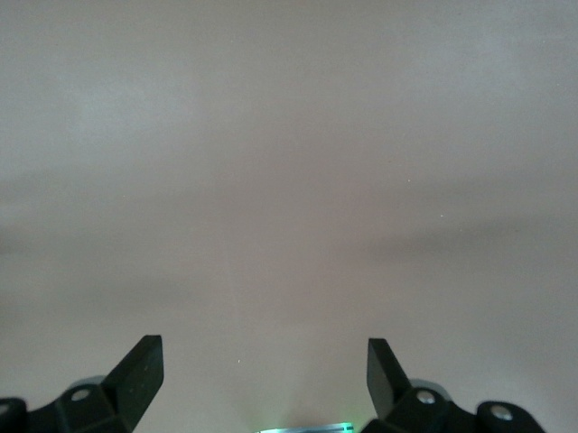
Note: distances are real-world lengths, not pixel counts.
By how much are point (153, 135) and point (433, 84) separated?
0.421 m

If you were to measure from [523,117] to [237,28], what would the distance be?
43.7cm

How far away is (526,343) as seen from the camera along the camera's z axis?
0.596m

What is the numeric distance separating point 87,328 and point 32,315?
9.4cm

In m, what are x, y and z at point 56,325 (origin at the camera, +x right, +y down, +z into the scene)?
(-0.406, 0.186, 0.598)

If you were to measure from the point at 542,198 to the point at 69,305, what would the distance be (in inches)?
31.12

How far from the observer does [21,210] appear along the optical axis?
553 mm

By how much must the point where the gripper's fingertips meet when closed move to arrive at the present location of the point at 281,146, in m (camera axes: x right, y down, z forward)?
(-0.004, -0.167, 0.363)

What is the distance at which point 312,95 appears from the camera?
0.510 meters

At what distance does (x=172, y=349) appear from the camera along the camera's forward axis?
0.606 m

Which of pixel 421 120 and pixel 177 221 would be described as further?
pixel 177 221

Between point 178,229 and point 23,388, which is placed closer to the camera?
point 178,229

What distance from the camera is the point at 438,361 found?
1.986ft

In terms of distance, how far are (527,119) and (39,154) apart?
0.742 metres

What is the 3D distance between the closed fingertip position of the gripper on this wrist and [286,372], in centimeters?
49.7

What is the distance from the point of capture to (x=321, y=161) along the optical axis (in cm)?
53.1

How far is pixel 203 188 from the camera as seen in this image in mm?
543

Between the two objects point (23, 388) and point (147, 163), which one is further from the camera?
point (23, 388)

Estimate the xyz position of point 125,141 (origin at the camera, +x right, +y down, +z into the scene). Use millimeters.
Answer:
(-251, -117, 528)

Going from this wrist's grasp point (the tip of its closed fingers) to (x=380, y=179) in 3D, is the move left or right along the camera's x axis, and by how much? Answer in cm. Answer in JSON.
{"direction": "right", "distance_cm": 14.8}

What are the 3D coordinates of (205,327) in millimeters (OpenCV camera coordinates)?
(-147, 187, 596)

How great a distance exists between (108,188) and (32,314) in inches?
10.62

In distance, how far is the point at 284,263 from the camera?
0.568 meters

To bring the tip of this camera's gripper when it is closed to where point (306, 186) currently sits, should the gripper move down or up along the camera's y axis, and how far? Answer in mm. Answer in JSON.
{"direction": "up", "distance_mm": 109}

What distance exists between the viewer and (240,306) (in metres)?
0.586
